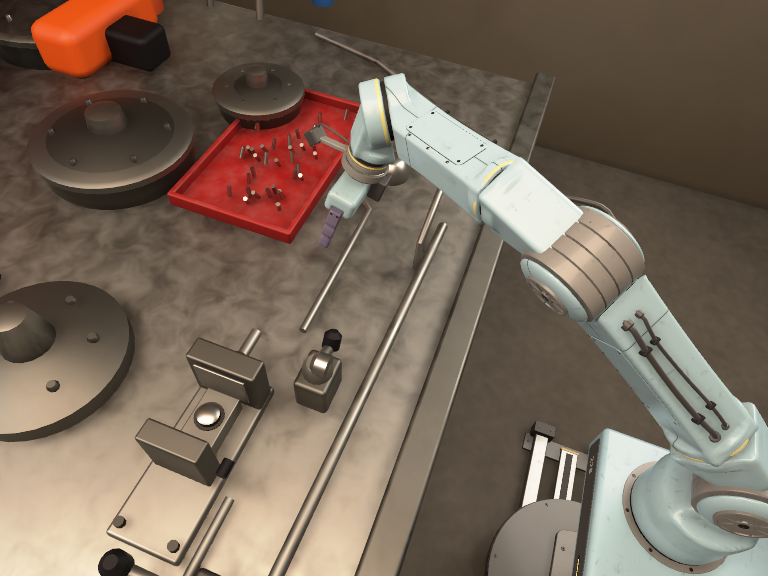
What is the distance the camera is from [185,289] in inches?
41.85

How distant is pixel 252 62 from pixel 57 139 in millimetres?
615

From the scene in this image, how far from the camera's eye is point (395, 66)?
160.1 cm

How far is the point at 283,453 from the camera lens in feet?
2.886

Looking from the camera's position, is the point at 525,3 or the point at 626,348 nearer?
the point at 626,348

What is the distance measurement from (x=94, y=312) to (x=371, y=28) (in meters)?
2.182

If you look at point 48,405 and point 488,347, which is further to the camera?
point 488,347

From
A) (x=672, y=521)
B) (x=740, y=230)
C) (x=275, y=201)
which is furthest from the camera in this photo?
(x=740, y=230)

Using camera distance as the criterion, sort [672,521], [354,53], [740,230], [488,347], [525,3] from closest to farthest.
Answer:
[672,521], [354,53], [488,347], [525,3], [740,230]

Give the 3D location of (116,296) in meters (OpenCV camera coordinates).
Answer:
(-0.523, 0.017, 1.042)

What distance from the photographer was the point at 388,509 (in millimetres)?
804

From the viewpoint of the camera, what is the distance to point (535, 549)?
137.6 centimetres

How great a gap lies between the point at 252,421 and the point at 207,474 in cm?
12.2

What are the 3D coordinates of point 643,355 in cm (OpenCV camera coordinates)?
(26.7, 6.9, 54.7)

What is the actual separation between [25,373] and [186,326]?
262mm

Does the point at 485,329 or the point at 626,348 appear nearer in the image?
the point at 626,348

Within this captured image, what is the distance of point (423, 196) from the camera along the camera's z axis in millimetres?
1270

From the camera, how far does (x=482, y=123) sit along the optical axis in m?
1.459

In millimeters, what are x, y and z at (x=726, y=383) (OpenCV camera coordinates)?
(1287, 359, 2002)

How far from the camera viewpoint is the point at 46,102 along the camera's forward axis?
1.387 m

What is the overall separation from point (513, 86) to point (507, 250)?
2.897 ft

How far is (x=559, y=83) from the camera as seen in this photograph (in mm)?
2501

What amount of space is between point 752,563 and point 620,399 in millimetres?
1169
